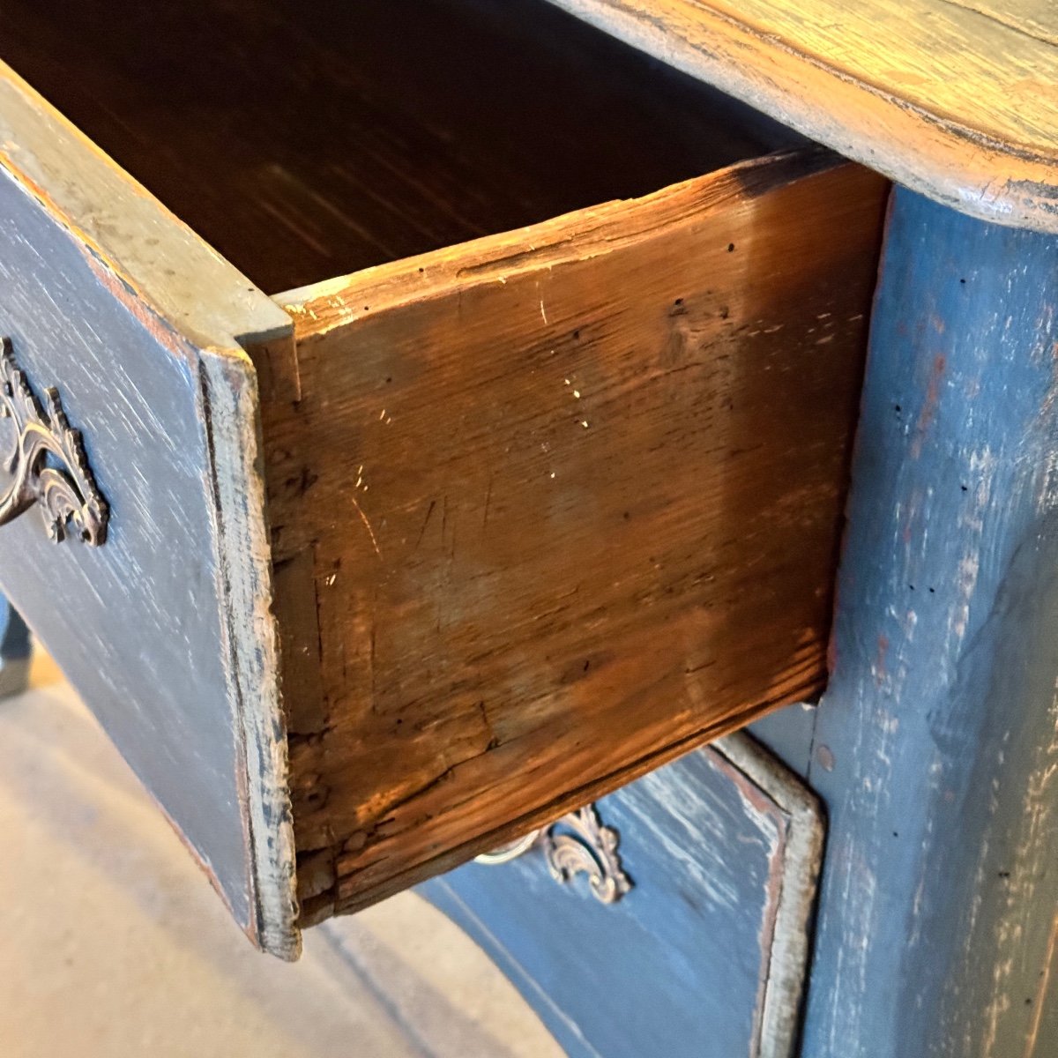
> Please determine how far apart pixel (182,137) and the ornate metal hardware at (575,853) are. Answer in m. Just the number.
0.318
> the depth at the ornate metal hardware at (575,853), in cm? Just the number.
82.2
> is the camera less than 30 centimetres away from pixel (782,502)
no
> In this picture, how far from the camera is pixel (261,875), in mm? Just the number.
560
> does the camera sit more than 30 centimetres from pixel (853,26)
yes
